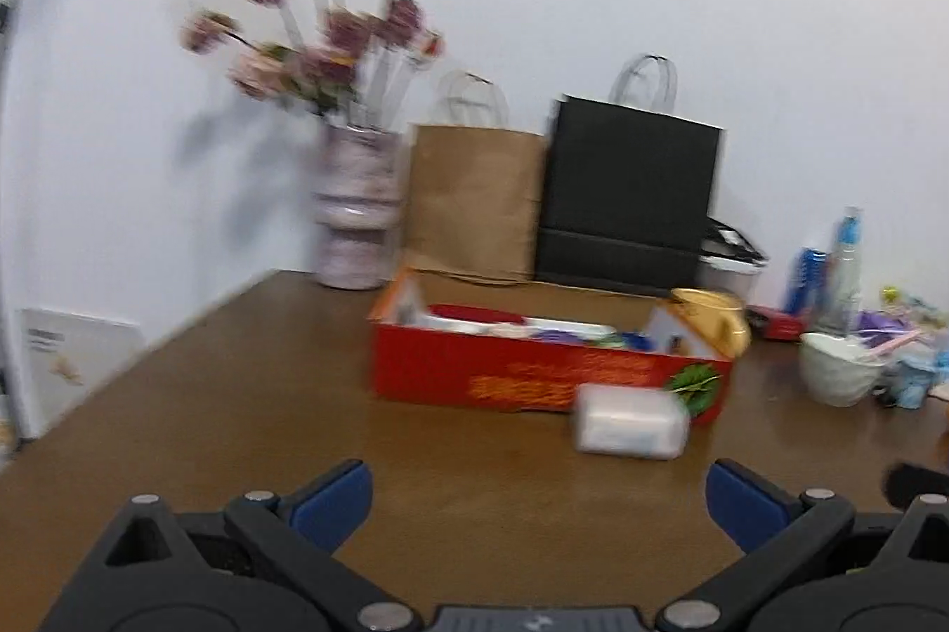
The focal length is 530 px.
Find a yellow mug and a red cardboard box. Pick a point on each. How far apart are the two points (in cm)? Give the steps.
Yellow mug: at (717, 314), depth ≈ 66.1 cm
Red cardboard box: at (416, 364), depth ≈ 42.8 cm
Difference in the image plane ≈ 33.8 cm
Depth difference = 66.1 − 42.8 = 23.3 cm
Total distance = √(difference in the image plane² + depth difference²) = √(33.8² + 23.3²) = 41.1 cm
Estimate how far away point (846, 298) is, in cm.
86.3
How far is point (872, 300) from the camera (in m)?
0.945
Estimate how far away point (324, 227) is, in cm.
72.4
